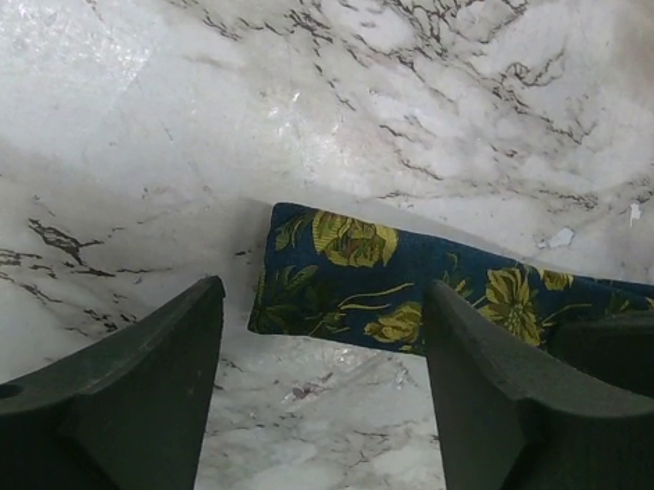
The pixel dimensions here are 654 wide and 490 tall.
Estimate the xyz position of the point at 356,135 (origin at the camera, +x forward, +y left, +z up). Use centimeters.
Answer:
(17.0, -0.9, 3.5)

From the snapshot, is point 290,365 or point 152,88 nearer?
point 152,88

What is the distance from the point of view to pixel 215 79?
0.152 metres

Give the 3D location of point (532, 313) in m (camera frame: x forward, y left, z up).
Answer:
(0.194, -0.074, -0.024)

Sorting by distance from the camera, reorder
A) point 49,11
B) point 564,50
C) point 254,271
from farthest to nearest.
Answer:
point 564,50
point 254,271
point 49,11

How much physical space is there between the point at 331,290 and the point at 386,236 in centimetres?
2.2

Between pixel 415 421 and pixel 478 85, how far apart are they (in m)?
0.121

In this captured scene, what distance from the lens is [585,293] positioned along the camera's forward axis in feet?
0.672

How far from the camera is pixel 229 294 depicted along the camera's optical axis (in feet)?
0.538

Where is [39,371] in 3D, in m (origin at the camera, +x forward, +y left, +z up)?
(0.088, 0.046, -0.020)

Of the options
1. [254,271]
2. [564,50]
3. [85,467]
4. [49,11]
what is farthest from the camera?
[564,50]

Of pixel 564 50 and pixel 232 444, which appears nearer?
pixel 232 444

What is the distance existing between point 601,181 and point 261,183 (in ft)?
0.458

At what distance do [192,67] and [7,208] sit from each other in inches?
2.35

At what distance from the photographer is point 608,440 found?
0.047m

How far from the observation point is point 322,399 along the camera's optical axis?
0.597ft

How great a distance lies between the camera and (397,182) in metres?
0.178

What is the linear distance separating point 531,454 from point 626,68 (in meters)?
0.197

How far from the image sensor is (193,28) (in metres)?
0.147

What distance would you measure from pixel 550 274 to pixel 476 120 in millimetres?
62

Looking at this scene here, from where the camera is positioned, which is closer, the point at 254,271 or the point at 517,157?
the point at 254,271

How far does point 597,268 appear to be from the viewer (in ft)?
0.722

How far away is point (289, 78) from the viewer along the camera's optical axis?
15.9cm
